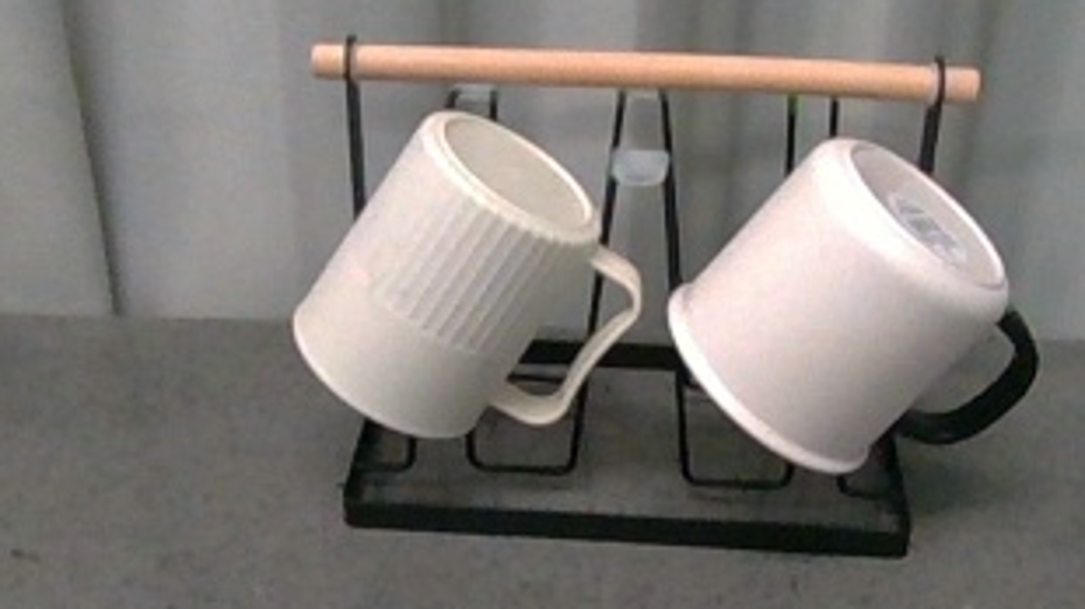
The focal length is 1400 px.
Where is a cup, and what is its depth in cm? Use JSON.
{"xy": [467, 246], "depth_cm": 48.0}
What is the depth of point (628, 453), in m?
0.601
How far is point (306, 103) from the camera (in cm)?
64.0
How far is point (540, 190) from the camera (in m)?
0.514
